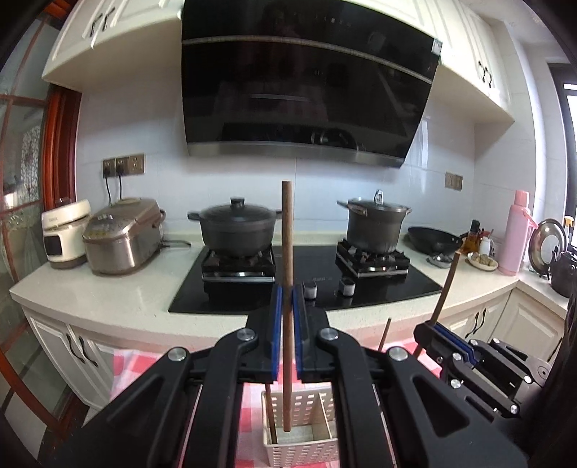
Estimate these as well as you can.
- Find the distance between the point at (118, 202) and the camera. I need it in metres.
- 0.640 meters
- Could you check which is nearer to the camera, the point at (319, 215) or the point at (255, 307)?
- The point at (255, 307)
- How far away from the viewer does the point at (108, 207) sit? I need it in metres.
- 0.593 meters
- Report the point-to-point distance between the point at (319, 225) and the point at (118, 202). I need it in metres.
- 0.856 meters
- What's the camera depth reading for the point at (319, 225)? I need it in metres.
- 1.013 meters
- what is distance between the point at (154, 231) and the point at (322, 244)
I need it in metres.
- 0.676 meters
